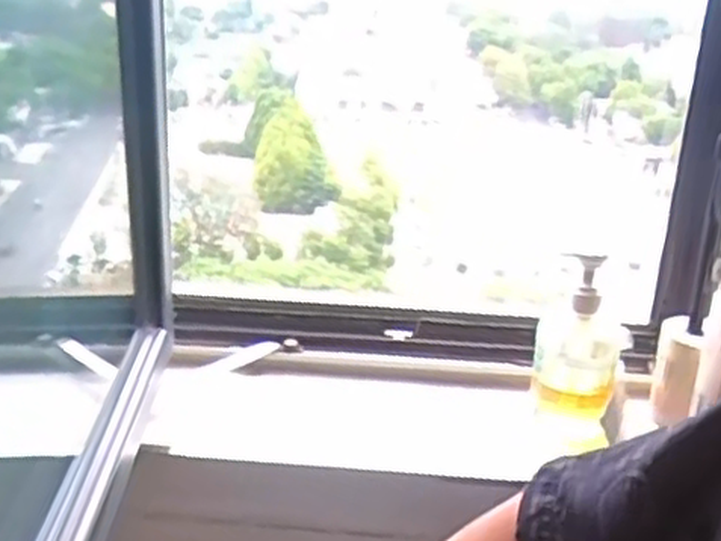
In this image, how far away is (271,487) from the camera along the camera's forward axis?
0.814m

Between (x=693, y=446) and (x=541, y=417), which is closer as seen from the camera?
(x=693, y=446)

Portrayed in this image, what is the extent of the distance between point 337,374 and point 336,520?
0.177 meters

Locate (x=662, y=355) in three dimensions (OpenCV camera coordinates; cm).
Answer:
(29.5, 8.3, 89.4)

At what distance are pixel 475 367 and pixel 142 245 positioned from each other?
0.371 meters

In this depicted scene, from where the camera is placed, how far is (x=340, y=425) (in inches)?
38.76

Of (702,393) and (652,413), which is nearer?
(702,393)

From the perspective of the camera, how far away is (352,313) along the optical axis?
1.013 metres

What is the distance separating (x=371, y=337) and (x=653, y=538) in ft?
2.252

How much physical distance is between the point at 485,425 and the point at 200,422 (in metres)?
0.310

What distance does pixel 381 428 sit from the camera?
984mm

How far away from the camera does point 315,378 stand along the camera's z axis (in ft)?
3.156

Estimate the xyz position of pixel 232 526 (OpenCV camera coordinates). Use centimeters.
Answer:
(-12.0, 24.0, 83.9)

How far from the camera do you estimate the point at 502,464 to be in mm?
986

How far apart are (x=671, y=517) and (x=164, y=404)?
74.5 centimetres

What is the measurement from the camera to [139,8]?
740 millimetres

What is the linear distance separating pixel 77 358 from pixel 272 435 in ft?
0.744

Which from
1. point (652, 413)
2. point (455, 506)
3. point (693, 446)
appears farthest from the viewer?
point (652, 413)

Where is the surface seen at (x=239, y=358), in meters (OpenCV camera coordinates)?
(-0.130, 0.095, 0.964)

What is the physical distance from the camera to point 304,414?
3.223 ft

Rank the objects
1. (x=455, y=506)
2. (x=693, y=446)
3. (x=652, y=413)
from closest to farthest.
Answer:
(x=693, y=446)
(x=455, y=506)
(x=652, y=413)

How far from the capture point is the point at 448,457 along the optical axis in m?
0.994

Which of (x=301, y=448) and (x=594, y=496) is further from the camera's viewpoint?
(x=301, y=448)
